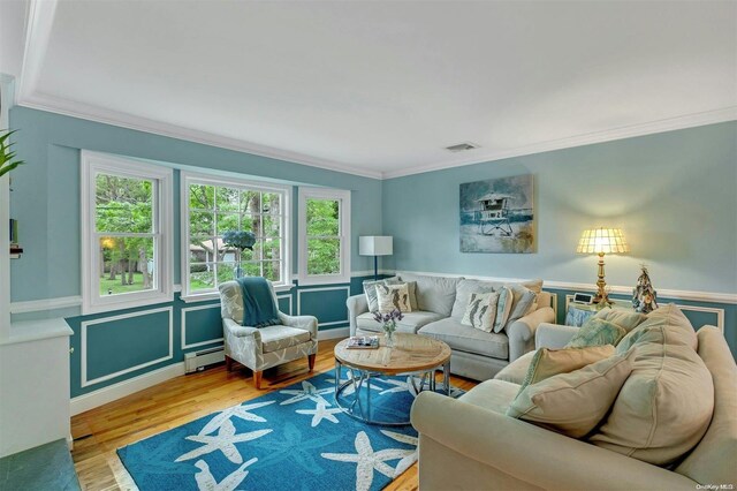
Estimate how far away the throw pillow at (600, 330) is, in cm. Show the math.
Opposite edges: (574, 334), (625, 333)
Physical size ≈ 31.2 cm
Size in pixels = sqrt((625 - 574)^2 + (334 - 333)^2) = 51 px
Focal length ≈ 360 px
Depth = focal length * physical size / size in pixels = 360 * 31.2 / 51 = 220.2 cm
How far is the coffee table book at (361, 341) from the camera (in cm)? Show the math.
Opposite edges: (346, 343), (379, 342)
Physical size ≈ 28.1 cm
Size in pixels = sqrt((379 - 346)^2 + (343 - 342)^2) = 33 px
Depth = focal length * physical size / size in pixels = 360 * 28.1 / 33 = 306.5 cm
